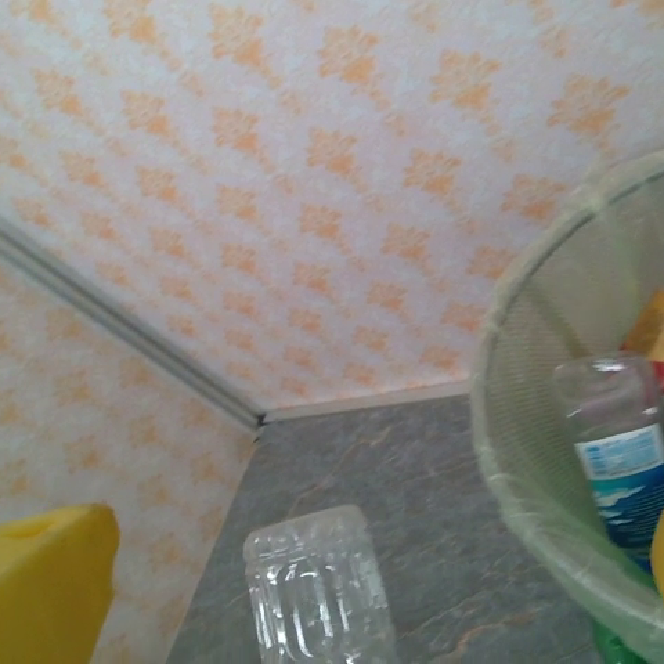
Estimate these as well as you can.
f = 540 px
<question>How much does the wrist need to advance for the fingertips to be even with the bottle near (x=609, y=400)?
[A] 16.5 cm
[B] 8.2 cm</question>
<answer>A</answer>
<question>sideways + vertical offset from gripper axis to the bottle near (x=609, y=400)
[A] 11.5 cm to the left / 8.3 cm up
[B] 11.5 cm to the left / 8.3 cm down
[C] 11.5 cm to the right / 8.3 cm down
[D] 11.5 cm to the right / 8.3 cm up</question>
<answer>C</answer>
